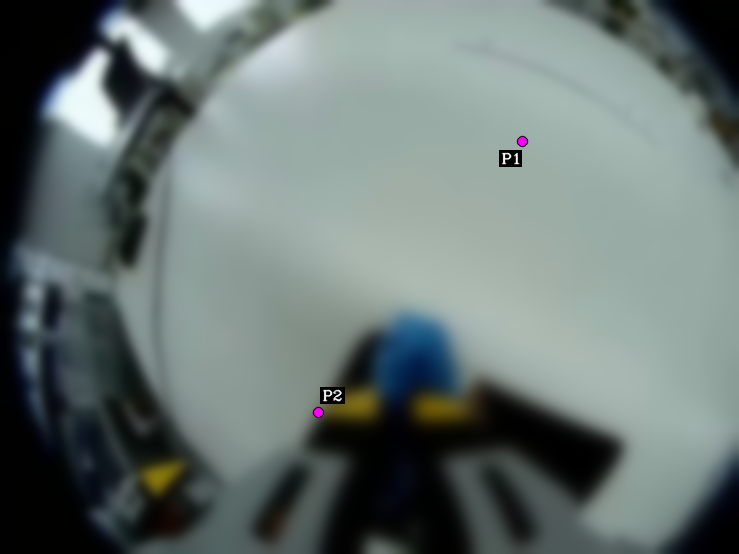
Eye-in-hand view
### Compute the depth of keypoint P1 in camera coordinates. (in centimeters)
14.9 centimetres.

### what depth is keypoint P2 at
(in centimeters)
14.5 centimetres.

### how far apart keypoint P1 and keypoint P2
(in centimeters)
25.5 centimetres.

